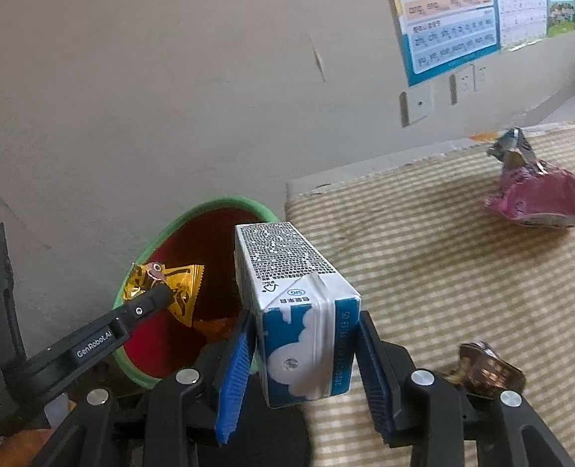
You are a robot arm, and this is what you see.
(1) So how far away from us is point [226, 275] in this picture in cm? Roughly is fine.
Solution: 47
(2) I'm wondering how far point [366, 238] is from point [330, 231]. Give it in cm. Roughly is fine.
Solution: 5
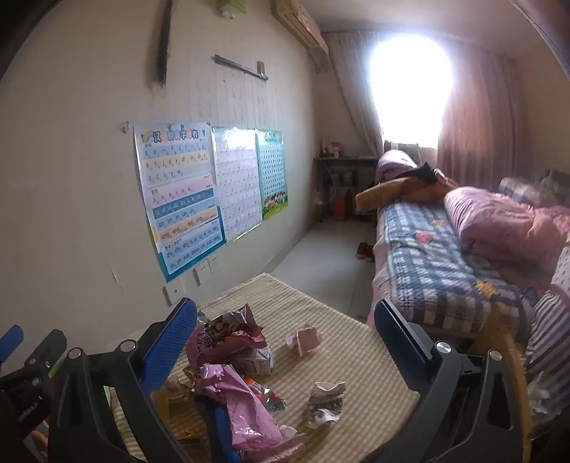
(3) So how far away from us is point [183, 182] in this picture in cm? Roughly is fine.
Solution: 78
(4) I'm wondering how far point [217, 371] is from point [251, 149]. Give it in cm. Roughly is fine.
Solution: 118
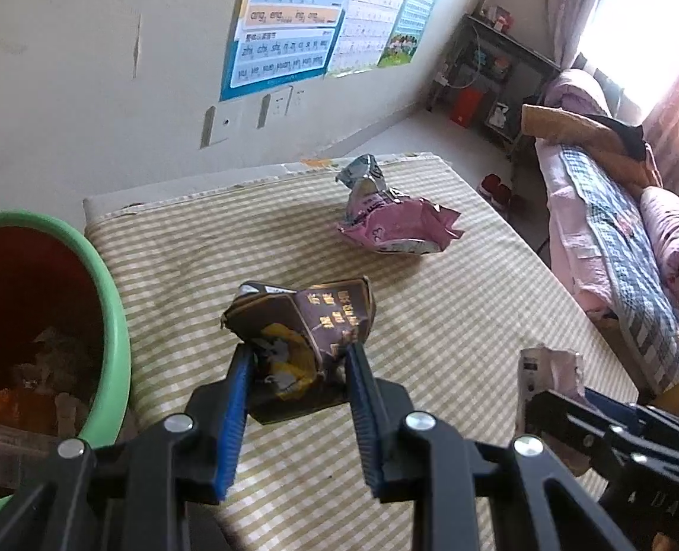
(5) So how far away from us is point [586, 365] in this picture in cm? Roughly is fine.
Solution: 39
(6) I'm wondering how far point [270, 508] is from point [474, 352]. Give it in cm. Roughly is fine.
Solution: 24
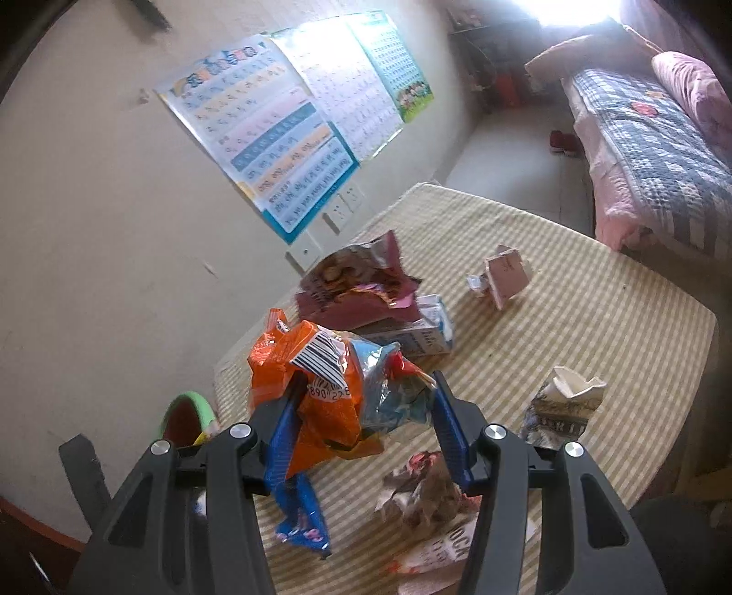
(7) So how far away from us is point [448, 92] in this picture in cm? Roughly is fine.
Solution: 126
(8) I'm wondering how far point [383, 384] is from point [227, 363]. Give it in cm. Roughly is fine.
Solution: 43
